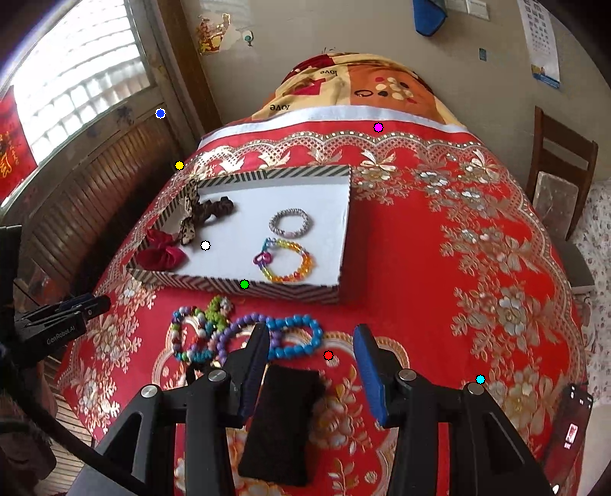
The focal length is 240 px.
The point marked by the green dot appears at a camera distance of 9 inches.
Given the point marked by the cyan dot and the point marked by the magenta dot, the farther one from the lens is the point marked by the magenta dot.
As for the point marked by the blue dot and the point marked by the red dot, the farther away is the point marked by the blue dot.
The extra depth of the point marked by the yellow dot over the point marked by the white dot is 14 inches.
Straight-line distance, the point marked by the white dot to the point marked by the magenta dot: 16 inches.
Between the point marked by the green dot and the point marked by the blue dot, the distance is 30 inches.
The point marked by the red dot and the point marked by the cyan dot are 6 inches apart.
